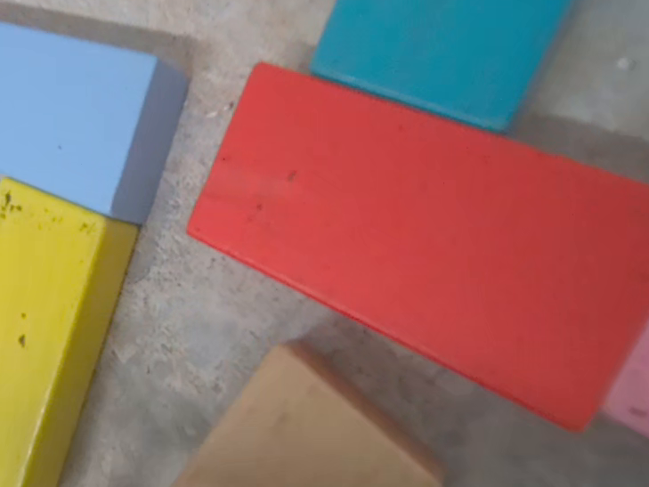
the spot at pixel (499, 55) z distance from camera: 9.4 cm
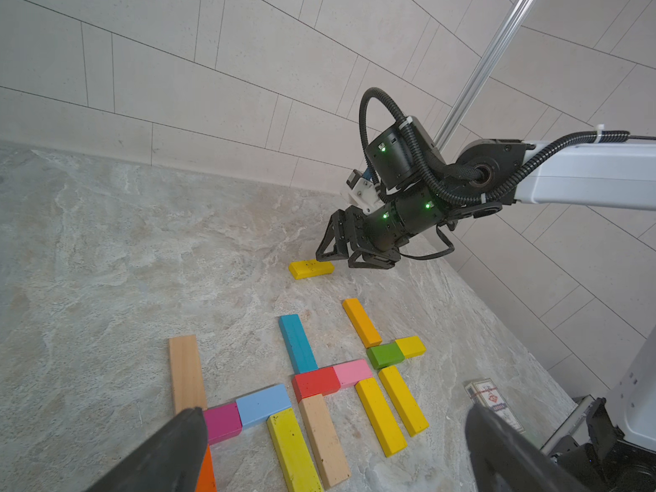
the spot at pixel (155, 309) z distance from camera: 35.3 cm
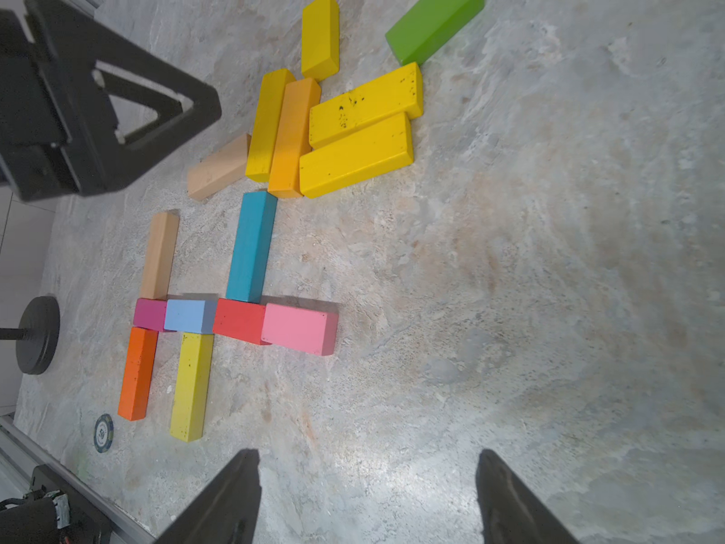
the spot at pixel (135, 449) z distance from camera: 32.1 cm
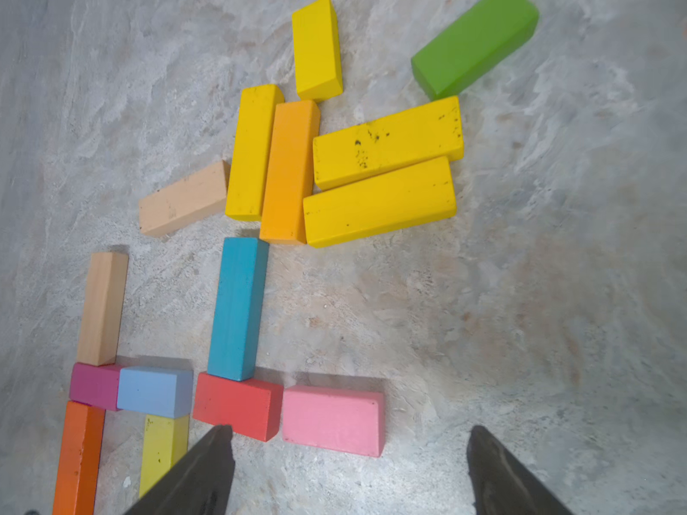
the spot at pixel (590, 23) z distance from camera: 16.1 cm
